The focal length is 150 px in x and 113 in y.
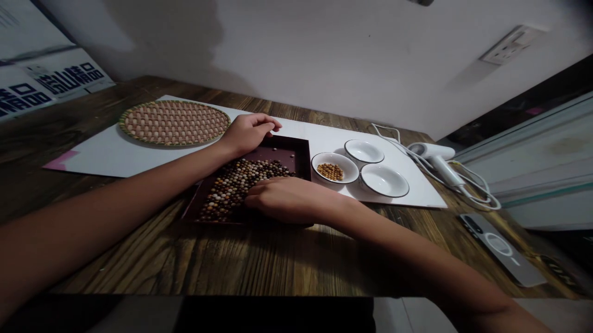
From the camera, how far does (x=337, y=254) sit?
244 mm

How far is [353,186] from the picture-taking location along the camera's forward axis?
1.115 feet

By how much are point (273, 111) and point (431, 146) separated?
1.796ft

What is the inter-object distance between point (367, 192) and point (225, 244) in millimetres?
306

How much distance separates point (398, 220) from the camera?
0.318 meters

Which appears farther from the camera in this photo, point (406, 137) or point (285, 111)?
point (406, 137)

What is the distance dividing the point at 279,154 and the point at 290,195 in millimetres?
207

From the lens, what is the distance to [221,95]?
52.7cm

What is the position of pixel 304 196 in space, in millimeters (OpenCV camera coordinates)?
(11, 48, 179)

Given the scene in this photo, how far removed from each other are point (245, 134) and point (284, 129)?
23.2 cm

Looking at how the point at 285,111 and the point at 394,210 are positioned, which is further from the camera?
the point at 285,111

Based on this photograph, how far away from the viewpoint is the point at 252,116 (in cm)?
25.6

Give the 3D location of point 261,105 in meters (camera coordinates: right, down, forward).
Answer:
(-0.126, -0.302, 0.535)

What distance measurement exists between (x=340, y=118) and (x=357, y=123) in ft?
0.254

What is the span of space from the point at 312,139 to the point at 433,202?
37.5 centimetres

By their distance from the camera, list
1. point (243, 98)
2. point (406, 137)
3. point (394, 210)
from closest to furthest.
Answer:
point (394, 210)
point (243, 98)
point (406, 137)

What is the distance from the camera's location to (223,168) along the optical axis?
297 millimetres

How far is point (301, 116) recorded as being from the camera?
1.770 feet

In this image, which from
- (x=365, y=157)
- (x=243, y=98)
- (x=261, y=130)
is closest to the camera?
(x=261, y=130)

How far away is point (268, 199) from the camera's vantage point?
17.5cm

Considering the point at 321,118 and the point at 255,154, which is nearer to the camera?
the point at 255,154

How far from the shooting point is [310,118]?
54.6 centimetres

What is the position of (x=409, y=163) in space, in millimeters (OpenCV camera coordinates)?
(354, -16, 454)
